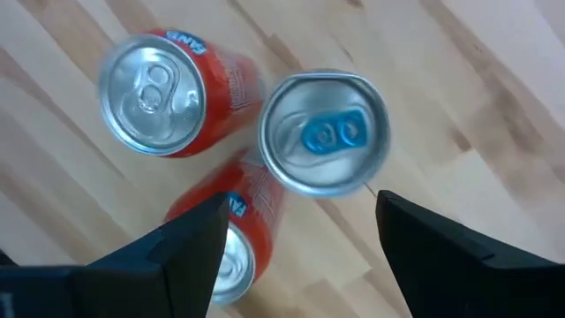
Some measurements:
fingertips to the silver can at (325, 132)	31 millimetres
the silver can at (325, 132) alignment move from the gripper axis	right: 7 millimetres / up: 26 millimetres
